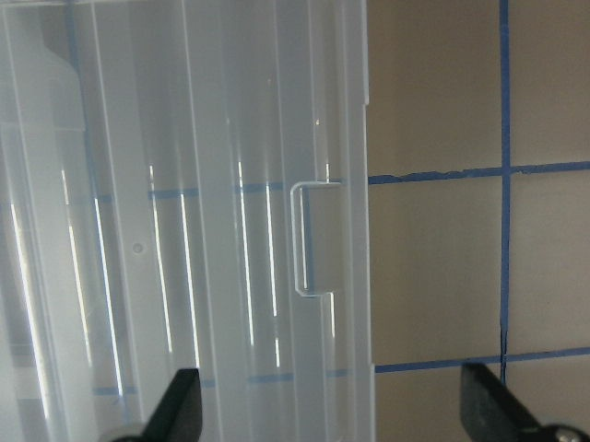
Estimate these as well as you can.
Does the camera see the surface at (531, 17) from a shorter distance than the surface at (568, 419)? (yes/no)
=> Yes
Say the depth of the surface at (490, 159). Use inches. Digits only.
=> 19.7
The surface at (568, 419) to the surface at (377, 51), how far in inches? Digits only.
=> 21.1
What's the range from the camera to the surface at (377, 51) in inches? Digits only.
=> 18.7
